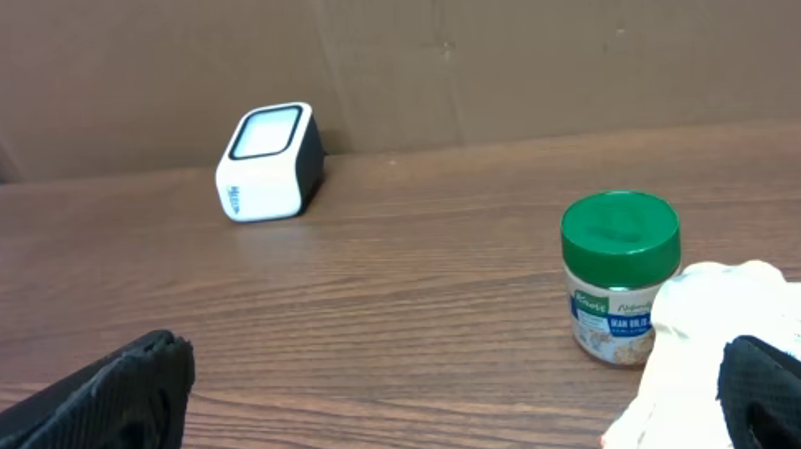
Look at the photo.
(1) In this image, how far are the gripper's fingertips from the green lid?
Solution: roughly 22.6 cm
